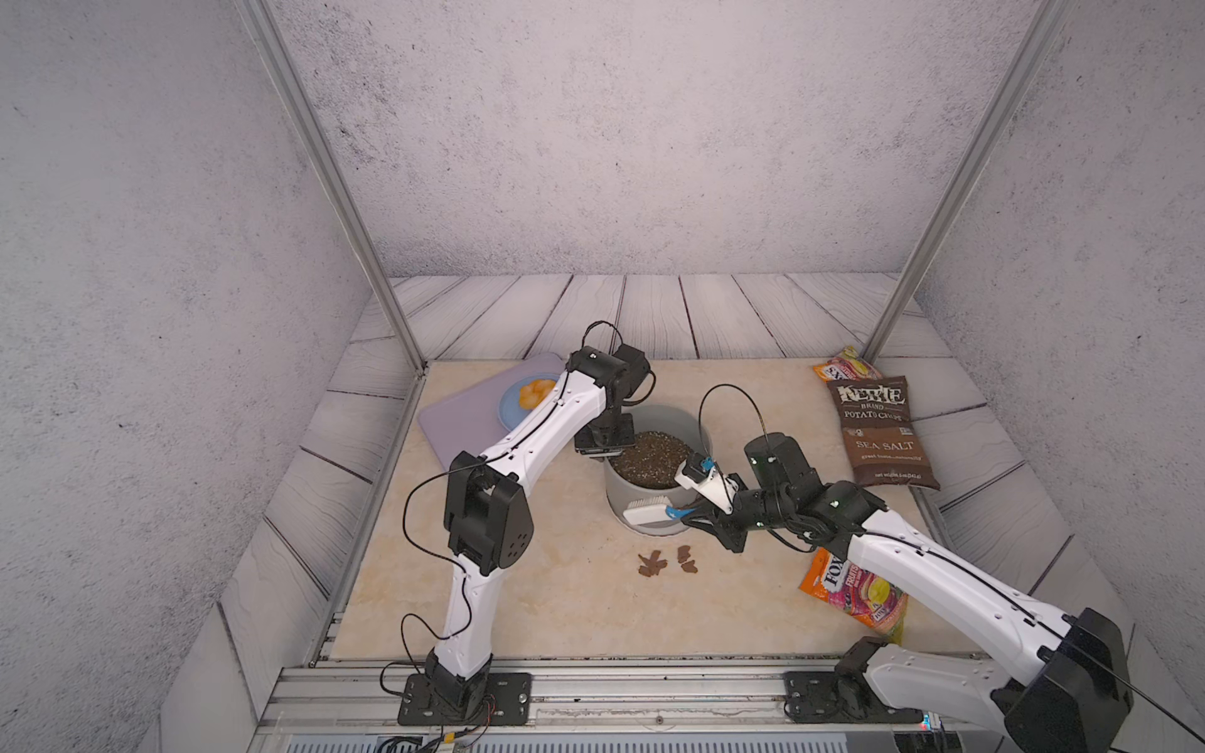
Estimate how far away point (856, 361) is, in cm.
119.5
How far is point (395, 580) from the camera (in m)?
0.879
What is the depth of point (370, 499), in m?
1.036
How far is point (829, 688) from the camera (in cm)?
74.9
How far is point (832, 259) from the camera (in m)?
1.049
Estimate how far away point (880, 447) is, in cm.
103.3
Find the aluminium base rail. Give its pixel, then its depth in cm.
(809, 695), 74.2 cm
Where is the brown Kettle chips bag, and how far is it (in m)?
(882, 445), 1.034 m
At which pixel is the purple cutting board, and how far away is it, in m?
(458, 423), 1.124 m
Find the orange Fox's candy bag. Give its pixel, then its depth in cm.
(849, 366), 117.7 cm
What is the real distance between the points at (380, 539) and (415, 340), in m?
0.512
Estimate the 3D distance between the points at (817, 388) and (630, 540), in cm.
61.3
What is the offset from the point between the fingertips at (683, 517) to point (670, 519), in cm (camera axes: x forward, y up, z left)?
1.7, -0.8, 1.8
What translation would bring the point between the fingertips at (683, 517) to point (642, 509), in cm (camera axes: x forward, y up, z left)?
5.9, -0.2, 6.1
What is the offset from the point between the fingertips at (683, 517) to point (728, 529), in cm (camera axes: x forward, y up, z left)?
-9.3, 0.7, -5.1
